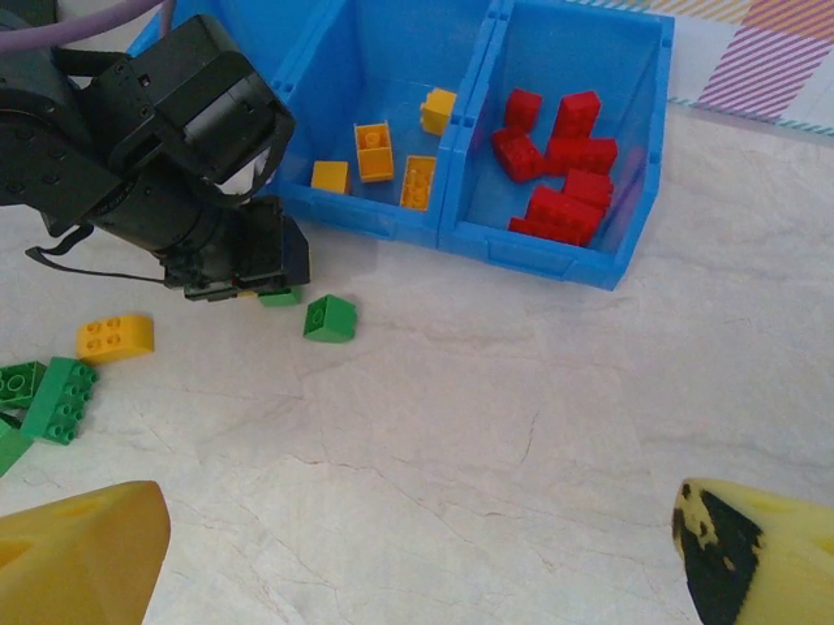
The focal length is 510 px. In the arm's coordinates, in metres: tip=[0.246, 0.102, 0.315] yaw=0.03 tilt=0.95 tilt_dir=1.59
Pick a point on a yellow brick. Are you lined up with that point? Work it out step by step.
Yellow brick: pixel (123, 337)
Going straight down, the gripper lands at: (412, 568)
Error right in the image ≈ -0.242 m
Error up in the image ≈ 0.171 m
Image right, in the arm's axes = (cos(yaw), sin(yaw)) = (cos(0.03), sin(0.03)) = (1.000, 0.030)
Image up, in the arm's axes = (-sin(yaw), cos(yaw)) = (-0.030, 1.000)
Move = error right × image right + error up × image up = -0.242 × (1.000, 0.030) + 0.171 × (-0.030, 1.000) = (-0.247, 0.164) m
Goal = tip + move = (0.246, 0.102) + (-0.247, 0.164) = (-0.001, 0.266) m
Length of the move = √((-0.247)² + 0.164²) = 0.296 m
Lined up (within 0.02 m)? 0.296 ≥ 0.02, so no
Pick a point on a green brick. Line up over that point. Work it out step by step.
Green brick: pixel (56, 410)
Going straight down, the gripper lands at: (412, 568)
Error right in the image ≈ -0.272 m
Error up in the image ≈ 0.106 m
Image right, in the arm's axes = (cos(yaw), sin(yaw)) = (cos(0.03), sin(0.03)) = (1.000, 0.030)
Image up, in the arm's axes = (-sin(yaw), cos(yaw)) = (-0.030, 1.000)
Move = error right × image right + error up × image up = -0.272 × (1.000, 0.030) + 0.106 × (-0.030, 1.000) = (-0.275, 0.098) m
Goal = tip + move = (0.246, 0.102) + (-0.275, 0.098) = (-0.029, 0.200) m
Length of the move = √((-0.275)² + 0.098²) = 0.292 m
Lined up to begin with (within 0.02 m)? 0.292 ≥ 0.02, so no
